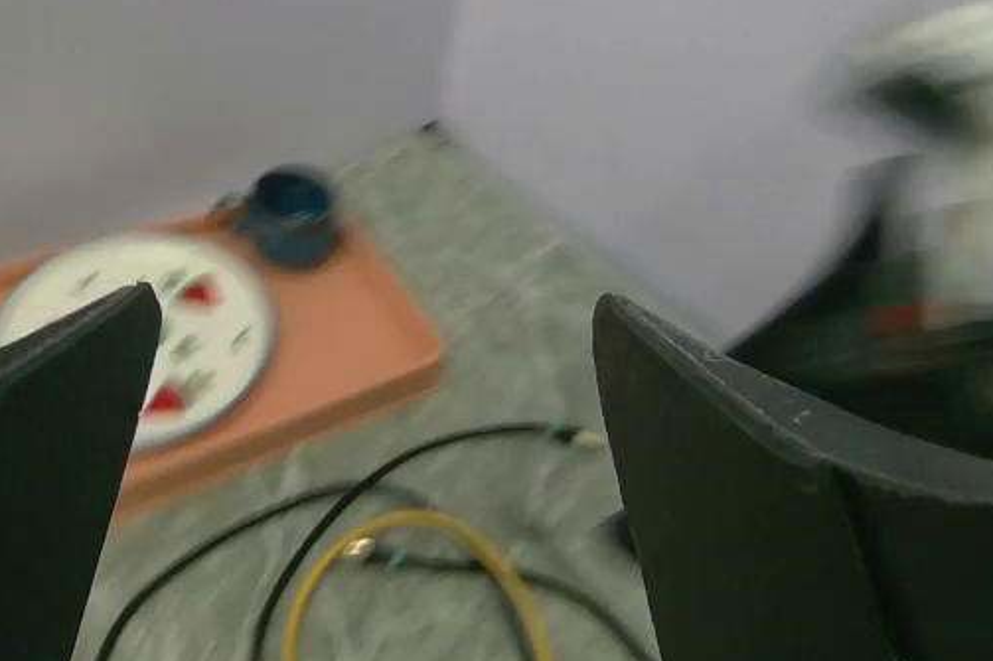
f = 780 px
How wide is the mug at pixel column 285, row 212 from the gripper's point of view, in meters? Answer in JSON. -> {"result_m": 0.080}
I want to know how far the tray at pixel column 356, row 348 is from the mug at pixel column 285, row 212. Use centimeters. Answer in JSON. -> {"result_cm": 14.4}
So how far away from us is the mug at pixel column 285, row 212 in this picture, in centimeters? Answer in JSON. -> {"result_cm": 69.3}
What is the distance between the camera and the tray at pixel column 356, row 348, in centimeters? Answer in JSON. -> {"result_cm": 63.0}
